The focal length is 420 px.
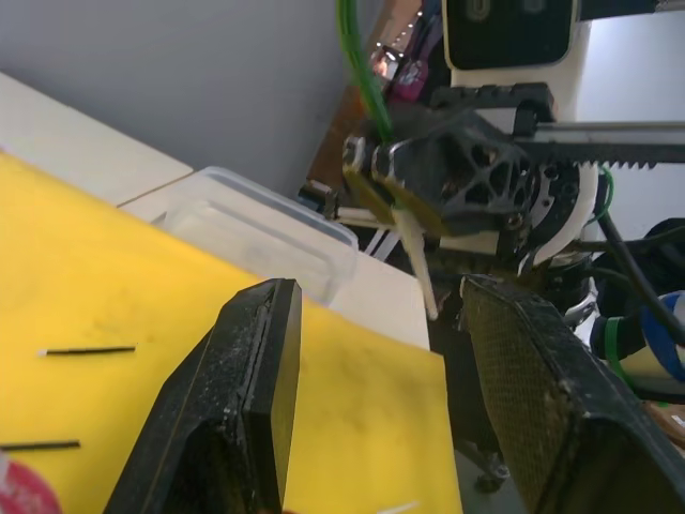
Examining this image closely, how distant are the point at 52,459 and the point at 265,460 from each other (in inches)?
8.14

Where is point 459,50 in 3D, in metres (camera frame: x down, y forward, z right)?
(-0.071, 0.142, 0.040)

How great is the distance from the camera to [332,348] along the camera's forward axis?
388 millimetres

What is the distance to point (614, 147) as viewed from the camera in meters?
0.11

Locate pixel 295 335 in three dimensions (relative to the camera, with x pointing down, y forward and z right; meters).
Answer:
(0.015, 0.081, -0.009)

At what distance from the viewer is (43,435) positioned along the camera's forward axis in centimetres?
21.3

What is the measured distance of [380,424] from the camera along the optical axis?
0.33 meters

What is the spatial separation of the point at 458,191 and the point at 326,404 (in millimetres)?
256

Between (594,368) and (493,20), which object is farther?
(493,20)

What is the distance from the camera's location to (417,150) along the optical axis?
0.305ft

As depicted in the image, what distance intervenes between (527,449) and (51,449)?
0.766 ft

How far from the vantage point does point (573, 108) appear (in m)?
0.13

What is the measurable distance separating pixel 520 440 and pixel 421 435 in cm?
29.5

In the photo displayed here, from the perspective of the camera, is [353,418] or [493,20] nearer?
[493,20]

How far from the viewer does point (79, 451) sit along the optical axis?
21.4 cm

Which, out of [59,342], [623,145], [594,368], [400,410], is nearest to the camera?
[594,368]

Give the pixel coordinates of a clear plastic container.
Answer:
(257, 229)

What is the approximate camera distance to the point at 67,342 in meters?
0.27
